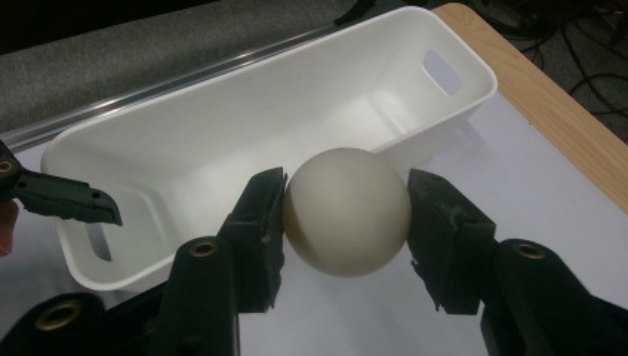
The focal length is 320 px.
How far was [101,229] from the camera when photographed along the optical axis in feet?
0.671

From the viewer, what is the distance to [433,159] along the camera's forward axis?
0.301 m

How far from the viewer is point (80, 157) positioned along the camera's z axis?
0.192 metres

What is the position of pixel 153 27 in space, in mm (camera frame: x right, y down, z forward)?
(-611, -573, 1220)

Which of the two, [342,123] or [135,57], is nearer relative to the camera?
[342,123]

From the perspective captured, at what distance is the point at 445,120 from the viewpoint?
0.675 feet

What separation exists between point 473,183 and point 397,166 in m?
0.090

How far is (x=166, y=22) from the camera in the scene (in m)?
1.234

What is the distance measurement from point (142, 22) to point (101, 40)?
0.162 m

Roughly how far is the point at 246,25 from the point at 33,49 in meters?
0.760

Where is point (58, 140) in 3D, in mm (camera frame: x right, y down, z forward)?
(-142, -21, 178)

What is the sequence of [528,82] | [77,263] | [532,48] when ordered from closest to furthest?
[77,263]
[528,82]
[532,48]

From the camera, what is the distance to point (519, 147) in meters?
0.314

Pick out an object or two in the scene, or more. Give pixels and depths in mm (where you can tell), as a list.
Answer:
- white bin (221, 126): 244 mm
- cream ball (345, 212)

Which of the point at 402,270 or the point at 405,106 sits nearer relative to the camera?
the point at 402,270

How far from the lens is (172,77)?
1133 millimetres

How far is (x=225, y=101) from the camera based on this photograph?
22.4 cm

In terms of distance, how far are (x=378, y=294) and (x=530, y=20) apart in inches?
61.09
